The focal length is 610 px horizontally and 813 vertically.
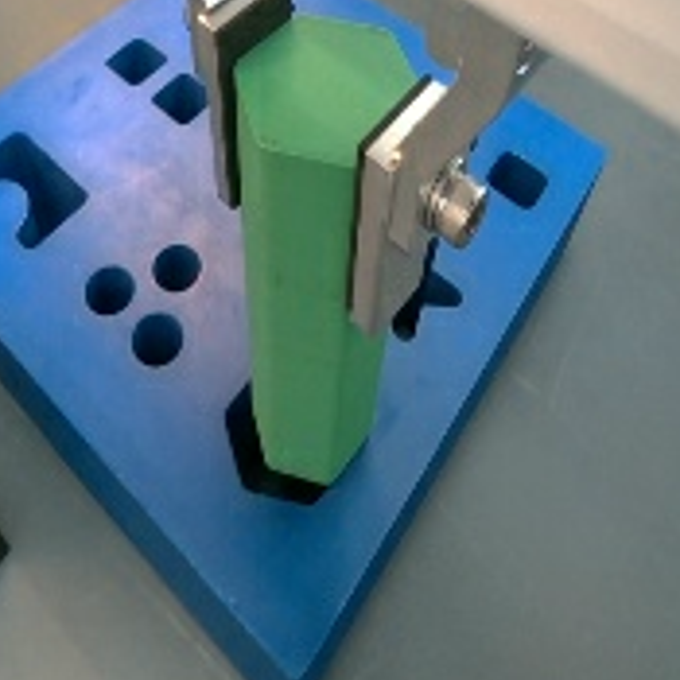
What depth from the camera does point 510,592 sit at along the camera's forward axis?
23.6cm

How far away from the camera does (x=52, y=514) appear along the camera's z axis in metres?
0.226

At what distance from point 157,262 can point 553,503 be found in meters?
0.175

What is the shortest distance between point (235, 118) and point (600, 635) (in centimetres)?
19.5

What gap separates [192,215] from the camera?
240mm

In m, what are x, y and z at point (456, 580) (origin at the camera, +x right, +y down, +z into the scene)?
(0.044, 0.069, 0.235)

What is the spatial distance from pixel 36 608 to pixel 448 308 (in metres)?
0.173

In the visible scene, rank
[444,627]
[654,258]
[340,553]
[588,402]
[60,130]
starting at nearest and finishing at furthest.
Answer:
[340,553], [444,627], [60,130], [588,402], [654,258]

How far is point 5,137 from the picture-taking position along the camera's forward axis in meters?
0.248

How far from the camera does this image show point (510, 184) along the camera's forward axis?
0.286 m

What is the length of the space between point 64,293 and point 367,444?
0.118 m

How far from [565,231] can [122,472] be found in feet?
0.623

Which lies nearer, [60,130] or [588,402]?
[60,130]

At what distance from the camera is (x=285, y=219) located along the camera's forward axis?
129 millimetres

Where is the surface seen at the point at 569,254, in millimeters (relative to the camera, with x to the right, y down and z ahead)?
(116, -33, 322)

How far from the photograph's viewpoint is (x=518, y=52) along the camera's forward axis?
96 millimetres

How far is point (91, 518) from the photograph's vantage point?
227 mm

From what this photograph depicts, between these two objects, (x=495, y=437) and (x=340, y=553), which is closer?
(x=340, y=553)

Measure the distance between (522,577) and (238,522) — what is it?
0.118 meters

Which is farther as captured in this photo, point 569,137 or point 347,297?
point 569,137

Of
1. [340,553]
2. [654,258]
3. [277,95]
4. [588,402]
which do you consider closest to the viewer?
[277,95]

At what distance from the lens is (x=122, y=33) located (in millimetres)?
289

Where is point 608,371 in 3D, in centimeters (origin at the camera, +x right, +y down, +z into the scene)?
(12.2, 1.1, 29.0)
